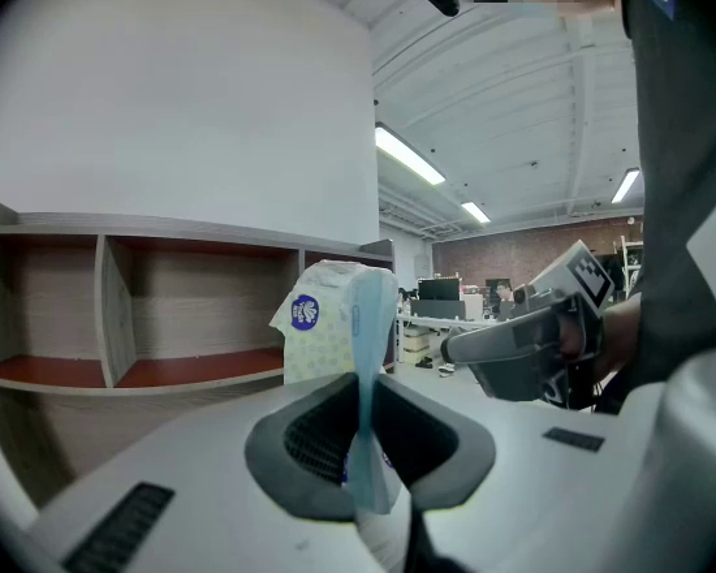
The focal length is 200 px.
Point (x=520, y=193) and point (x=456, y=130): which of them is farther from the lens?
Point (x=520, y=193).
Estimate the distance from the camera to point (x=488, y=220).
3.79 meters.
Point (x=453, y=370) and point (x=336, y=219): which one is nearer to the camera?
Point (x=336, y=219).
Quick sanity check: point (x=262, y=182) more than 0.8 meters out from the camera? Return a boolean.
False
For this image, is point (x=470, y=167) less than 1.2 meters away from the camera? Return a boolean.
False
